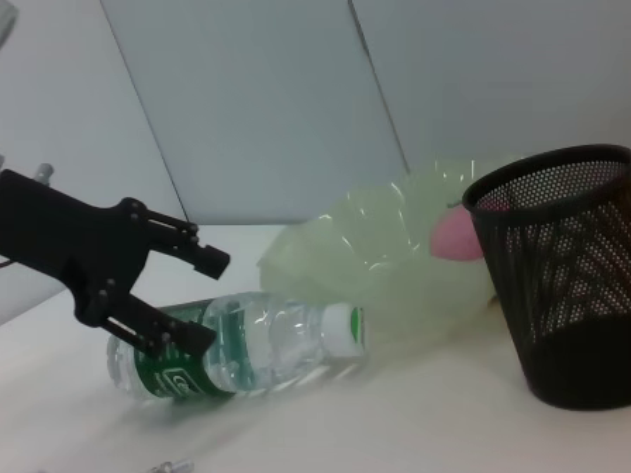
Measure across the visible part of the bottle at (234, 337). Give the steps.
Actual span ≈ 5.7 cm
Edge pixels: (227, 296), (244, 390)
Span in pixels = sqrt((244 - 227)^2 + (390 - 296)^2) = 96 px
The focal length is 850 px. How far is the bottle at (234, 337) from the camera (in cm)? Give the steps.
Distance = focal length * actual span / span in pixels = 850 * 5.7 / 96 = 50.5 cm
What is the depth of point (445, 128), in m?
0.677
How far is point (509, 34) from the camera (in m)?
0.597
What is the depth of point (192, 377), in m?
0.524
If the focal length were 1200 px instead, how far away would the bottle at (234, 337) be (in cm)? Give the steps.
Distance = focal length * actual span / span in pixels = 1200 * 5.7 / 96 = 71.2 cm
